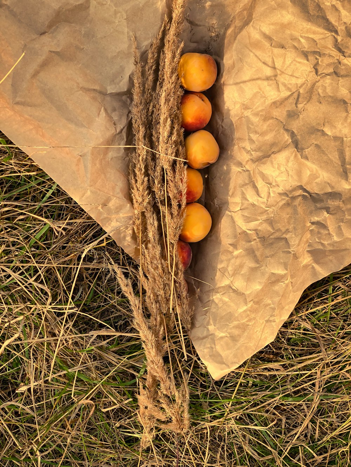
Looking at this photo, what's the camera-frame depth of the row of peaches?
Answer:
798 mm
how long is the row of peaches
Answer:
345 mm
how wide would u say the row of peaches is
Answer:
54 mm
